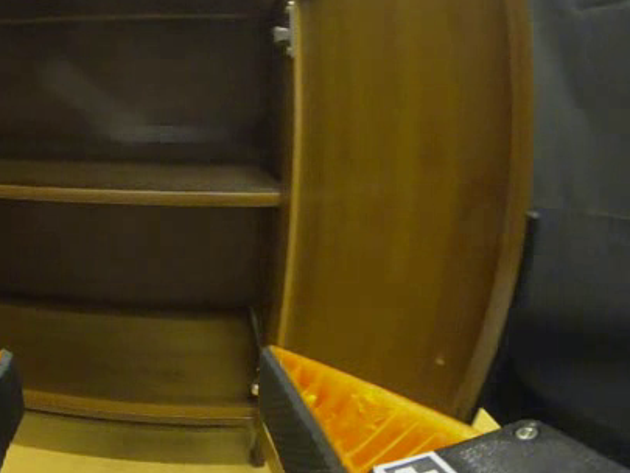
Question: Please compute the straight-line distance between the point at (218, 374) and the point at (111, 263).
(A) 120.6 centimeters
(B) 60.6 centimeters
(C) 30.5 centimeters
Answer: C

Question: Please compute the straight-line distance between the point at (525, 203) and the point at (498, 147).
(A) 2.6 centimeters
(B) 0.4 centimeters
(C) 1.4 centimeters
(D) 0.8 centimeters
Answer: A

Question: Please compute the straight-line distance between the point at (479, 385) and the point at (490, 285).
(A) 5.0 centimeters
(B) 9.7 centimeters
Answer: A

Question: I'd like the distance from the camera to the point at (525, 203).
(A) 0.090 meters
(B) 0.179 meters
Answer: B

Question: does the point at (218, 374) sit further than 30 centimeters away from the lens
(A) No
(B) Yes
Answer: B

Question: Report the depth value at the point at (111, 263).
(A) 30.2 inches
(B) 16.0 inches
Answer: A

